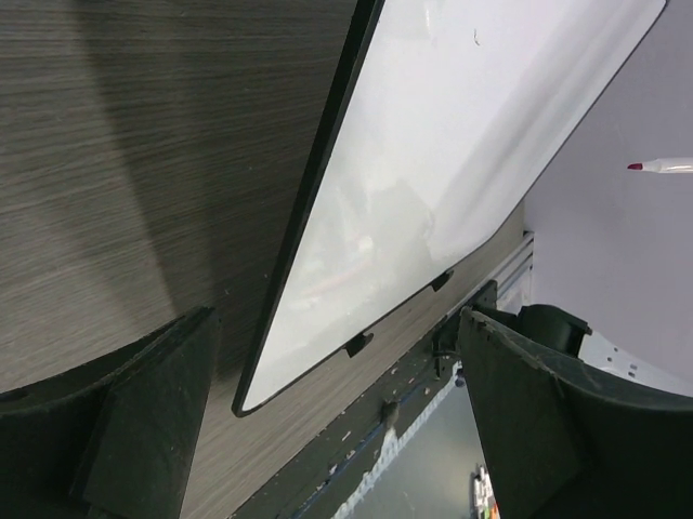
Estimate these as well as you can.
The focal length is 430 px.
**Question:** What is the distance between the camera and the surface at (131, 214)? Round it.
**Answer:** roughly 23 centimetres

**Question:** Report the depth value at the surface at (341, 359). Round it.
**Answer:** roughly 40 centimetres

**Question:** What's farther from the viewpoint: the surface at (273, 407) or the surface at (446, 155)?
**Answer:** the surface at (273, 407)

**Question:** what is distance between the surface at (446, 155) and the surface at (131, 214)
Round it.
**Answer:** roughly 17 centimetres

**Question:** If you stretched a string from the surface at (273, 407) straight to the surface at (339, 281), how long would it be? Round it.
**Answer:** roughly 15 centimetres

**Question:** What is the depth value of the surface at (339, 281)? Round it.
**Answer:** roughly 25 centimetres

**Question:** Please report the distance between the lens and the surface at (436, 159). Round it.
**Answer:** roughly 23 centimetres

**Question:** What is the true 3D distance from the surface at (426, 195) to the surface at (341, 359)? Round it.
**Answer:** roughly 21 centimetres

